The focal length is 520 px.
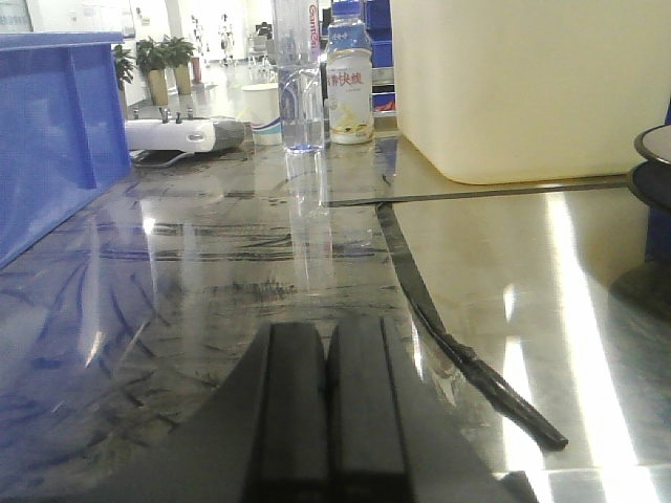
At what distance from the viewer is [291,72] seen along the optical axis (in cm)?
58.1

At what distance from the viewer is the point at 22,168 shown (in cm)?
42.6

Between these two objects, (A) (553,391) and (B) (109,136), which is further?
(B) (109,136)

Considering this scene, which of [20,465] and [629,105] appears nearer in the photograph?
[20,465]

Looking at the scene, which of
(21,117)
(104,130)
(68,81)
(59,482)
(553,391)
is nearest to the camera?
(59,482)

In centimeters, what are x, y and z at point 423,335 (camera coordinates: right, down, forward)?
(5.5, 6.2, 28.8)

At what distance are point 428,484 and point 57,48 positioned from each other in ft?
1.68

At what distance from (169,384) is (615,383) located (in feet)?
0.71

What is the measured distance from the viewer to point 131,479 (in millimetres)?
64

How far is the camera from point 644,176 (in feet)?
1.10

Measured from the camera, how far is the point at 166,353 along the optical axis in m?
0.29

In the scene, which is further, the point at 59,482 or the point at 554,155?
the point at 554,155

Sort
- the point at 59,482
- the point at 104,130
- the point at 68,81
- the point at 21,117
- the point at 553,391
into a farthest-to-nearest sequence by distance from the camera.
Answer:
the point at 104,130 > the point at 68,81 > the point at 21,117 > the point at 553,391 > the point at 59,482

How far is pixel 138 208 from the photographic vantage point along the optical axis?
52.1 cm

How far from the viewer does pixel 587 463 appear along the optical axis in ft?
0.67

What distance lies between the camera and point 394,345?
96 mm

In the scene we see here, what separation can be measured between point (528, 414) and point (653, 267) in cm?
18.8

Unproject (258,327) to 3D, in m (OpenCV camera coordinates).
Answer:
(-0.039, 0.061, 0.306)

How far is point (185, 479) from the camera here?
64 millimetres

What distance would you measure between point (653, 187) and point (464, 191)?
0.20 metres

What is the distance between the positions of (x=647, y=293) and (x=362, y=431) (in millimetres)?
310

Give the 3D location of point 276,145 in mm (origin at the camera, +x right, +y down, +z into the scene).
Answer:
(-73, -119, 769)

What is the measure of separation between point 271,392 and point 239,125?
0.70 m
